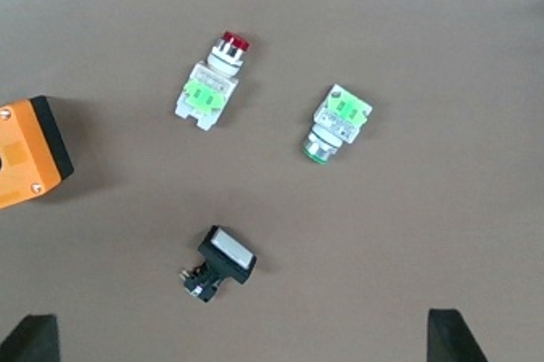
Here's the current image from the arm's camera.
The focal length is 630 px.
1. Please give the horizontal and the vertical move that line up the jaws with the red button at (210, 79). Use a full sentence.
The sideways and vertical offset from the gripper's axis to the red button at (210, 79) is 2.1 in left and 1.6 in up.
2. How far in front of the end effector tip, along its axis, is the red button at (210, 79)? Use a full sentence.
For the fingertips to be even with the red button at (210, 79), the arm must advance 14.3 in.
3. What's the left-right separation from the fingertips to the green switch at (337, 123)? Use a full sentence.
Measured sideways from the fingers, the position of the green switch at (337, 123) is 2.0 in right.
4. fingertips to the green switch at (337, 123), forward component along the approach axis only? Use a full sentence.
The green switch at (337, 123) lies ahead of the gripper tips, along the gripper axis, by 14.1 in.
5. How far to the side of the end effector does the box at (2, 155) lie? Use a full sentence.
The TCP must translate sideways to align with the box at (2, 155), by 8.6 in left.
